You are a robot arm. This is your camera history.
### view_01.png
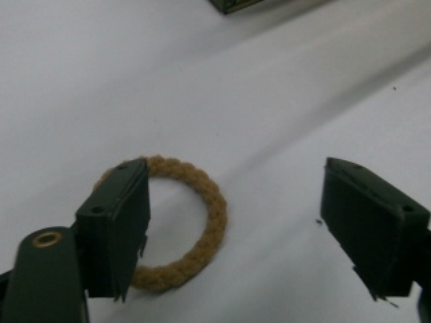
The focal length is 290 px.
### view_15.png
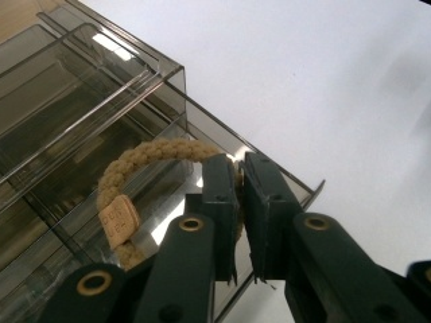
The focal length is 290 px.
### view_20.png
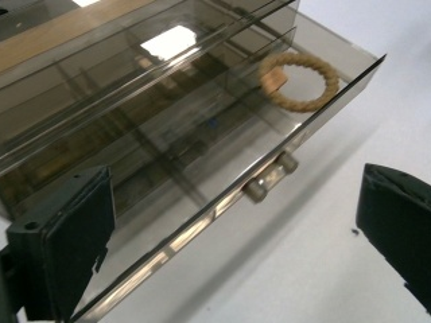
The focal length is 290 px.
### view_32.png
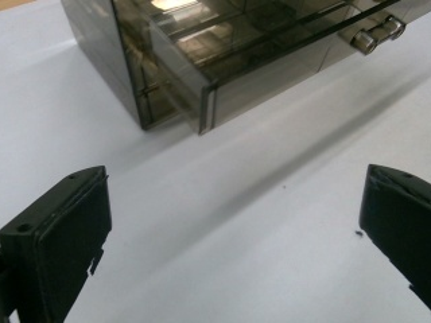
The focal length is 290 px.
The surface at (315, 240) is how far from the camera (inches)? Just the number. 7.1
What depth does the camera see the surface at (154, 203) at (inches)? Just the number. 7.4
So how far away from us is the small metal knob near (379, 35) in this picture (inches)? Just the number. 6.3
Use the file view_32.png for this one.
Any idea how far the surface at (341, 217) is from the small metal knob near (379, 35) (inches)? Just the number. 4.3
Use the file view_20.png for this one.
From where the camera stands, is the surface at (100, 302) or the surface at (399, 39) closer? surface at (100, 302)
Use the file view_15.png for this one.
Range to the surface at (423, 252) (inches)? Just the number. 7.7
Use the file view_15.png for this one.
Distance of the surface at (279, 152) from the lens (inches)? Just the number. 8.9
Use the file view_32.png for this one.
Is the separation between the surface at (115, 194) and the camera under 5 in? No.
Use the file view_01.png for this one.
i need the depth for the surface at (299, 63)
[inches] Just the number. 6.7
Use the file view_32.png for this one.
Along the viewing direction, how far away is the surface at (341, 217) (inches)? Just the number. 7.4
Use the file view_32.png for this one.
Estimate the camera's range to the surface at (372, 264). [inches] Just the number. 6.8
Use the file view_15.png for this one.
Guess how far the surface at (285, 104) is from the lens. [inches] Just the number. 9.8
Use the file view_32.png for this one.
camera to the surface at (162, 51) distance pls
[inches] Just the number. 5.3
